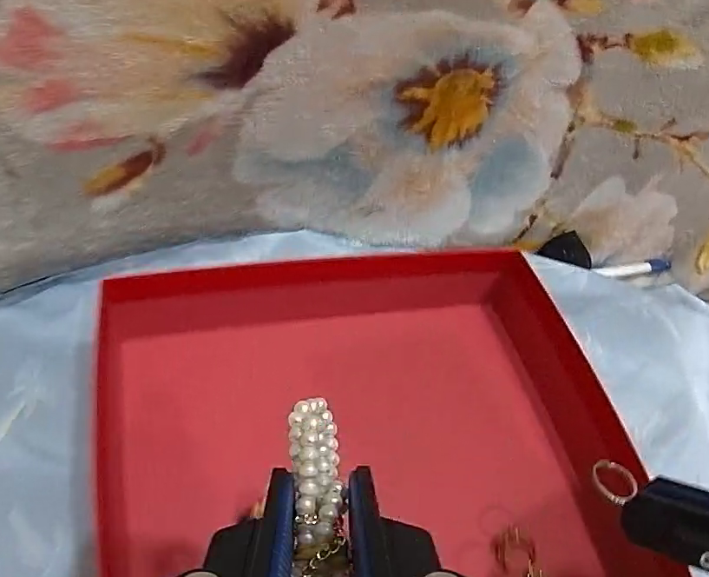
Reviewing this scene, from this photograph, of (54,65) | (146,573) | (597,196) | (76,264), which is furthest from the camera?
(597,196)

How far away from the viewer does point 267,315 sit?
300mm

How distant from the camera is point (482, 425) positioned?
0.920 ft

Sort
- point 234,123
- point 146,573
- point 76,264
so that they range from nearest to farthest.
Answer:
point 146,573 < point 234,123 < point 76,264

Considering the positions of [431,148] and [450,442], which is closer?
[450,442]

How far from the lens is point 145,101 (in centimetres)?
26.1

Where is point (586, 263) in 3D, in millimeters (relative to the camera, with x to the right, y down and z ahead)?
(200, -25, 432)

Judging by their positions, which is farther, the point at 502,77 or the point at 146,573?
the point at 502,77

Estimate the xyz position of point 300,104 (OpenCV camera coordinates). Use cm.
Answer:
(-2.9, -10.5, 29.0)

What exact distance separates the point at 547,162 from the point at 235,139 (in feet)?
0.717

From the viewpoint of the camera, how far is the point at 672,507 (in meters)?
0.139

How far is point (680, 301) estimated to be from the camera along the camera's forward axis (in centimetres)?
40.7

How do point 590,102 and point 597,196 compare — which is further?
point 597,196

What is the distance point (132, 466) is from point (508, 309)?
23.8cm

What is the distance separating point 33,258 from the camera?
31.1 centimetres

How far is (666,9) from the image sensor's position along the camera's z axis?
0.897 ft

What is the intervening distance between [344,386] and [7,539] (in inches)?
7.66

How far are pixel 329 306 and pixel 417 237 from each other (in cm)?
11.5

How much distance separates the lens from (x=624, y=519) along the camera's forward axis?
0.153m

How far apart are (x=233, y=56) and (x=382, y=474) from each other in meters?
0.227

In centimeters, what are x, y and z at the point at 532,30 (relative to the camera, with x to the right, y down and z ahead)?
(10.6, -15.4, 27.8)

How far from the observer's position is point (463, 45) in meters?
0.278

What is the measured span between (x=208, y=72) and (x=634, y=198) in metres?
0.344
